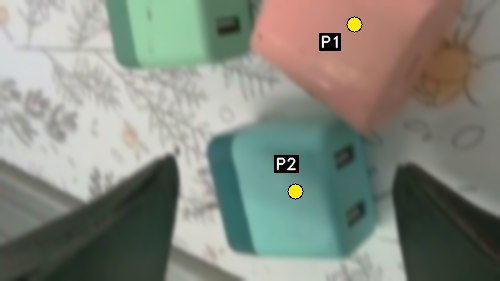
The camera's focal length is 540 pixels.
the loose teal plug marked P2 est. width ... 4.9 cm
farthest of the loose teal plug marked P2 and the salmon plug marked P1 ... the loose teal plug
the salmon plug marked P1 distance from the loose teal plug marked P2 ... 5.4 cm
